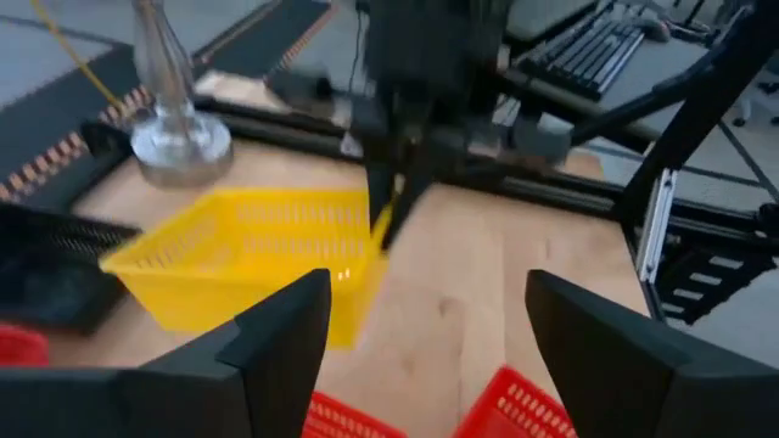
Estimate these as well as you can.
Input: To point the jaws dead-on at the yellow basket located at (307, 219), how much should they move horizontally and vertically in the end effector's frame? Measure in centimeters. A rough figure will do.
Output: To line the gripper up with the yellow basket located at (307, 219) in its own frame, it should move 7 cm left and 4 cm down.
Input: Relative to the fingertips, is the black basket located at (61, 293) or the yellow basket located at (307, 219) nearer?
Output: The yellow basket — that one's closer.
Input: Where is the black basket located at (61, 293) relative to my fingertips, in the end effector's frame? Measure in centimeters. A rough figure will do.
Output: In gripper coordinates, the offset from the fingertips to the black basket located at (61, 293) is 34 cm left, 15 cm down and 25 cm forward.
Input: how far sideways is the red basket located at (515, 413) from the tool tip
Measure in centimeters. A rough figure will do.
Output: Should be 10 cm right.
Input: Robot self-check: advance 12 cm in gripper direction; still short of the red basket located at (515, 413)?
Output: yep
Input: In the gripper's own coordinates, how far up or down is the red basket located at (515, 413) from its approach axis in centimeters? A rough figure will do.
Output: The red basket located at (515, 413) is 23 cm down.
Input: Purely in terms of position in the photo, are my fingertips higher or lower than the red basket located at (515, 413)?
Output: The fingertips are higher in the photo.
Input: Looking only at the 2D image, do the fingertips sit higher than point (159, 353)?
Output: Yep.
